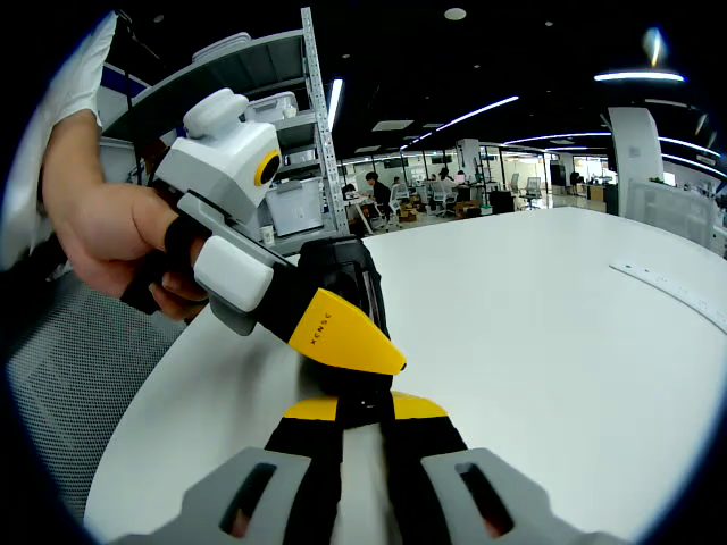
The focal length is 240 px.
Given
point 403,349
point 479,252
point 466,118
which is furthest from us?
point 466,118

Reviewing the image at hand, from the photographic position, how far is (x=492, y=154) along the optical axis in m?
4.746

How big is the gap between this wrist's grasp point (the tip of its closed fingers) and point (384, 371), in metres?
0.040

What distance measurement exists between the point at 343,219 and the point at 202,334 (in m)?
0.827

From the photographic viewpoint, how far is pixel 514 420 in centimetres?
8.8

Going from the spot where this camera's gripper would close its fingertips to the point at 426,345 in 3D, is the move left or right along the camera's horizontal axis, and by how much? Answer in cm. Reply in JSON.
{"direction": "right", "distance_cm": 3.7}

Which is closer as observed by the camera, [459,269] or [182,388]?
[182,388]

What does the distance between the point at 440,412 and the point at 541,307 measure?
0.496 feet

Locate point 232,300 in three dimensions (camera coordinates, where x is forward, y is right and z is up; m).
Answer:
(0.081, -0.051, -0.007)

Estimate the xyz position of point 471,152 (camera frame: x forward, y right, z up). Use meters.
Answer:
(4.714, 2.447, 3.027)

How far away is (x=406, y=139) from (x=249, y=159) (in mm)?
5956

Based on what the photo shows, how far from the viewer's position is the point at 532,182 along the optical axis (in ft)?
13.539

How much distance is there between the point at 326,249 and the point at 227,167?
2.86 inches

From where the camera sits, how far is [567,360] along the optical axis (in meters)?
0.108

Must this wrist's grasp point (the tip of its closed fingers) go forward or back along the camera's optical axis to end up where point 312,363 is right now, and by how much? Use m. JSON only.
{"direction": "forward", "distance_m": 0.040}

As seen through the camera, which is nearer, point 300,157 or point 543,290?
point 543,290

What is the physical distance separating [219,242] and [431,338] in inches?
5.82

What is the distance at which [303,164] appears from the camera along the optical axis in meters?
1.939

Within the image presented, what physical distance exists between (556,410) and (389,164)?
583.8 cm

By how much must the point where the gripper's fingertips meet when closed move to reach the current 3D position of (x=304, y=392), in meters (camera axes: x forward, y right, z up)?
(0.012, -0.044, -0.009)

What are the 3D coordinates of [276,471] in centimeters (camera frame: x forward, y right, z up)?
(4.8, -2.5, -5.3)

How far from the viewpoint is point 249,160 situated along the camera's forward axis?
0.379 feet

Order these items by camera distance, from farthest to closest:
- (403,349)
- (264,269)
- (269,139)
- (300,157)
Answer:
1. (300,157)
2. (403,349)
3. (269,139)
4. (264,269)

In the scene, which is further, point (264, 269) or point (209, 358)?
point (209, 358)

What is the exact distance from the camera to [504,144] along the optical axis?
15.140ft

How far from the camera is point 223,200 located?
0.372 ft

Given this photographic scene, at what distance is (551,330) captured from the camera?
138 millimetres
